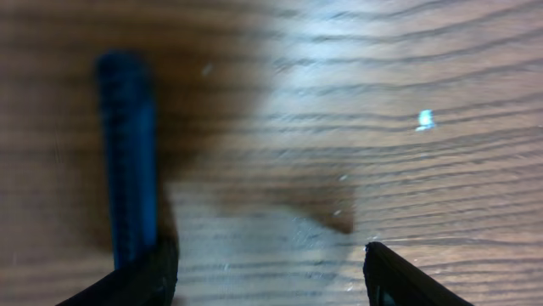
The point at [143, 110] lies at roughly 7.9 centimeters from the camera.
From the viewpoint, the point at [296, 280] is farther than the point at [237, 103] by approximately 2.6 centimeters.
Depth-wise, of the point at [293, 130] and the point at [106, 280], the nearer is the point at [106, 280].
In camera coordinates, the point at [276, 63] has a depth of 8.3 centimeters.
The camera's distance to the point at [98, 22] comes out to 7.3 centimeters.
